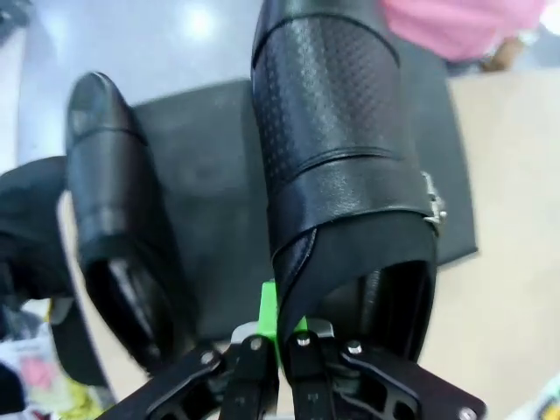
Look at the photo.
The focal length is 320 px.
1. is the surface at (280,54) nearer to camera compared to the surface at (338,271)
nope
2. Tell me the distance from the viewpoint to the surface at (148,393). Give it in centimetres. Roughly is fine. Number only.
8
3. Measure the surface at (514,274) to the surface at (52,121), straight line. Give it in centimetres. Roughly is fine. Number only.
183
